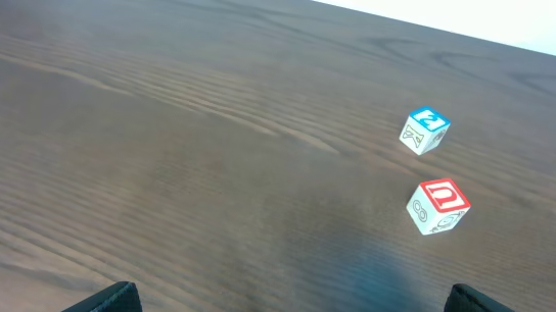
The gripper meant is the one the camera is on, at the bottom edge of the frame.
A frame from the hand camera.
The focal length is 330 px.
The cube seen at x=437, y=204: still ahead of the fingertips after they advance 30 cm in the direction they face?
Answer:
No
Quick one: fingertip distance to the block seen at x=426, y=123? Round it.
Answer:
About 27 cm
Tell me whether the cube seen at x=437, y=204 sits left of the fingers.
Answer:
No
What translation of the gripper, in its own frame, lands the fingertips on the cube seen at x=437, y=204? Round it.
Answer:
11 cm to the right / 5 cm down / 14 cm forward
